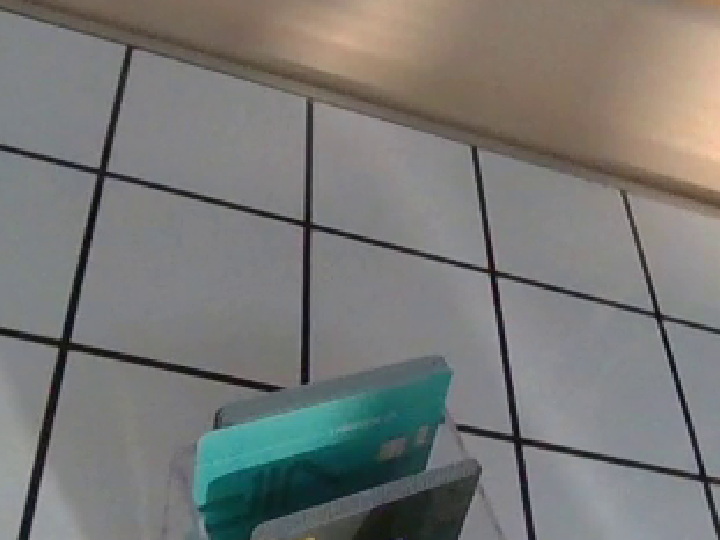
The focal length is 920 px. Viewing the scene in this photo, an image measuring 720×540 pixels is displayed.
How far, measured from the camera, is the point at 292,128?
0.490m

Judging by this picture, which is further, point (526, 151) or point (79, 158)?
point (526, 151)

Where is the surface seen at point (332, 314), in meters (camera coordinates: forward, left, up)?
(0.414, 0.013, -0.020)

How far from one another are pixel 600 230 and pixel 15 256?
32.3 cm

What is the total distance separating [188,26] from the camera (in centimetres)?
51.9

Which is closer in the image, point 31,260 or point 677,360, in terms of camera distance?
point 31,260

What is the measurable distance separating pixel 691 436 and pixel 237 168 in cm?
25.8

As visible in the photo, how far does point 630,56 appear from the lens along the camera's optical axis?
1.802 feet

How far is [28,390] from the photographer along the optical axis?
1.086ft

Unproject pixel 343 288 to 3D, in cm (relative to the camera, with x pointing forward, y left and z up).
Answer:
(42.8, 0.8, -0.9)

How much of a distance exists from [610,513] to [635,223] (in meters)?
0.208

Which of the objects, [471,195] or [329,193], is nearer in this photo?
[329,193]

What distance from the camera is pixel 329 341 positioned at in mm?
403

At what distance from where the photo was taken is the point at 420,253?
1.520 feet

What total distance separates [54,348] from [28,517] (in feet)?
0.238

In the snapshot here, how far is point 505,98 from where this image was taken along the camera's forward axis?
1.853 feet

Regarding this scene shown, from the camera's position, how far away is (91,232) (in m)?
0.393

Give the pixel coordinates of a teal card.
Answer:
[322,448]
